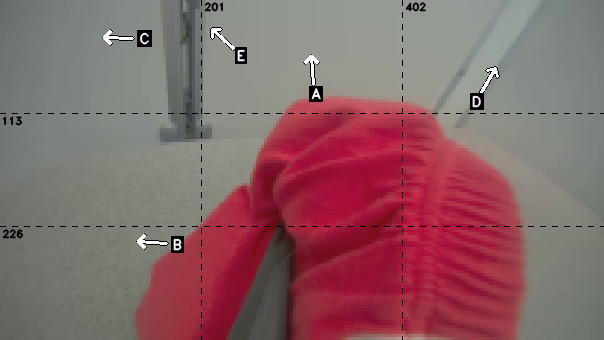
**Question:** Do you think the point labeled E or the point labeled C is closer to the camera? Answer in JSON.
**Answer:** {"value": "point labeled C"}

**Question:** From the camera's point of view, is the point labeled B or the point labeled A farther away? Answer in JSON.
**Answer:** {"value": "point labeled A"}

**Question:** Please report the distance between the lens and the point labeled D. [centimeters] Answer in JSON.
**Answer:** {"value_cm": 78.6}

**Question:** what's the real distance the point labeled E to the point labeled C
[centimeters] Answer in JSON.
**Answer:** {"value_cm": 18.4}

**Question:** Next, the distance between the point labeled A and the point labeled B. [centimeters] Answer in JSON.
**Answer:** {"value_cm": 59.4}

